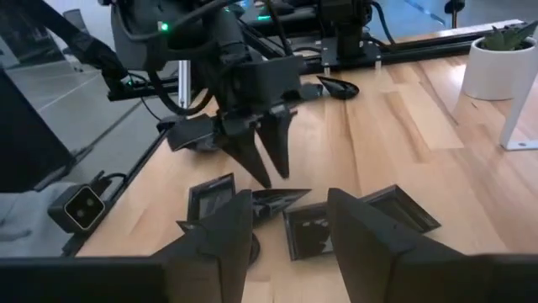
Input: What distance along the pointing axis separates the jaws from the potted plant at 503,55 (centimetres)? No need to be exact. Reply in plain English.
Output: The approach depth from the fingertips to the potted plant at 503,55 is about 30 centimetres.
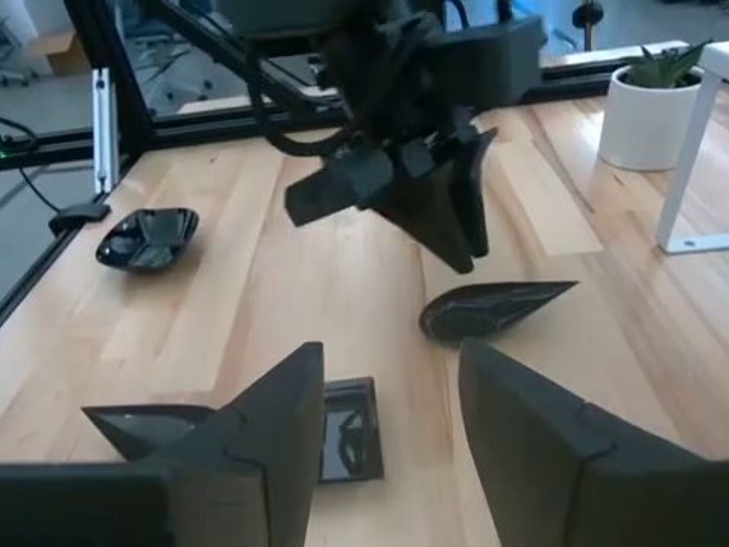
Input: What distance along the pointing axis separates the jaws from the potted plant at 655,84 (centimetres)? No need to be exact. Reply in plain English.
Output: The approach depth from the fingertips to the potted plant at 655,84 is about 35 centimetres.
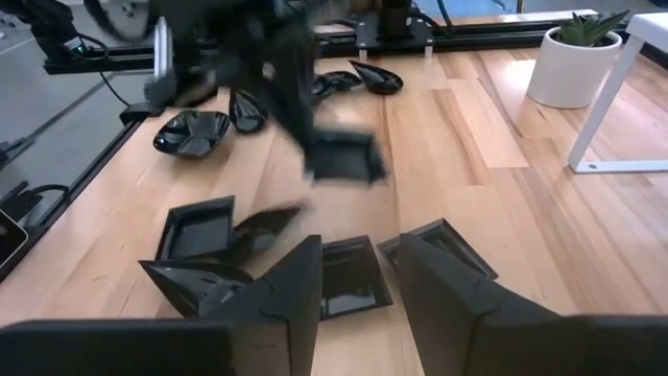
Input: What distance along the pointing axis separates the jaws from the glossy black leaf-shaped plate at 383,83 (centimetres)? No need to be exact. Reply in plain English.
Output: The approach depth from the fingertips to the glossy black leaf-shaped plate at 383,83 is about 40 centimetres.
